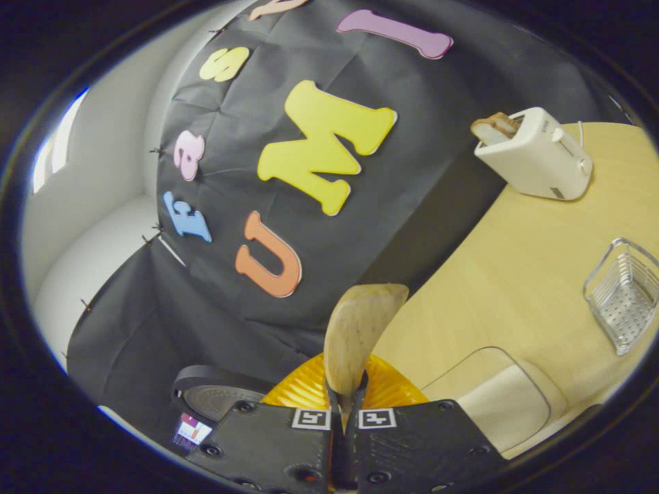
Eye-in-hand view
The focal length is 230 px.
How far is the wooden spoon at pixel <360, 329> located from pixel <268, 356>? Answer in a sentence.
It's about 106.5 cm.

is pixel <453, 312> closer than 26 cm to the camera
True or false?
false

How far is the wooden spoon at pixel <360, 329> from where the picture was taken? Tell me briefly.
Somewhere near 9.0 cm.

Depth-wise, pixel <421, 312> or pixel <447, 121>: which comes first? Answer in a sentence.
It looks like pixel <447, 121> is nearer.

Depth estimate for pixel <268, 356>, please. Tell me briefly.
Close to 94.6 cm.

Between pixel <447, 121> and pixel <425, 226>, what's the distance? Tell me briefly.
Close to 33.0 cm.

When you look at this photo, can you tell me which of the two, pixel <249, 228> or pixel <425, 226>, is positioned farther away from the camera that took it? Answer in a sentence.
That's pixel <249, 228>.

